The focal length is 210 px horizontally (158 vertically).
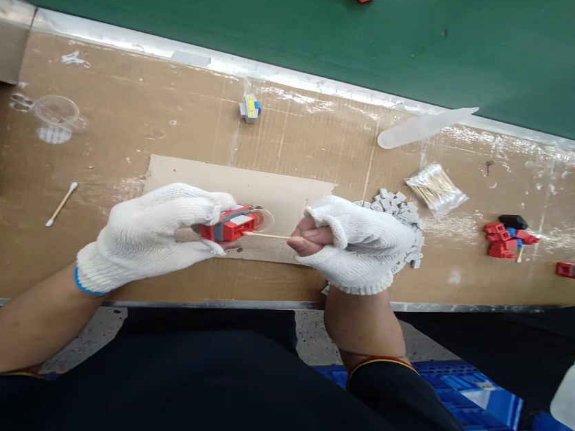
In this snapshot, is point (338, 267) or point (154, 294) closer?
point (338, 267)

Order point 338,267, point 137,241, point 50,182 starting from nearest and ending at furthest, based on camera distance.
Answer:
1. point 137,241
2. point 338,267
3. point 50,182

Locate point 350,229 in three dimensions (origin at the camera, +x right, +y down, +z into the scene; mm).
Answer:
(40, 12, 153)

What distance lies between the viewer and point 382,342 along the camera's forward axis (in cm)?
29.0

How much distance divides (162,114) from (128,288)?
283 millimetres

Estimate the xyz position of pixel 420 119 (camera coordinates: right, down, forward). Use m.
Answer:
(0.156, -0.154, 0.291)

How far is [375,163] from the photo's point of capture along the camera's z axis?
346mm

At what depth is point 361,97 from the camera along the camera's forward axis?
330 millimetres

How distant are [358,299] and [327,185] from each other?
0.184 meters

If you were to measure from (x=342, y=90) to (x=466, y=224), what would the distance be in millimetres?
353

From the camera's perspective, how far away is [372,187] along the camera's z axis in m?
0.348

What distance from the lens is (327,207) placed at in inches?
6.60

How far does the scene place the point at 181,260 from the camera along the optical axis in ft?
0.536

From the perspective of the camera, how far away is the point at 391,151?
0.354m

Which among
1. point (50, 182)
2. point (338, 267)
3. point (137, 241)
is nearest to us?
point (137, 241)

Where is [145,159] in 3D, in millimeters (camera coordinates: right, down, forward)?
(-166, -89, 224)

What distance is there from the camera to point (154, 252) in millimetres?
146

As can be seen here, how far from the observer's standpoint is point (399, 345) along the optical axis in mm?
311

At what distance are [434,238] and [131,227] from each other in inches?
17.14

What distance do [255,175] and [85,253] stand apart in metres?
0.210

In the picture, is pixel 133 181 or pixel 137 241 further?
pixel 133 181

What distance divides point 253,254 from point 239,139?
0.200m
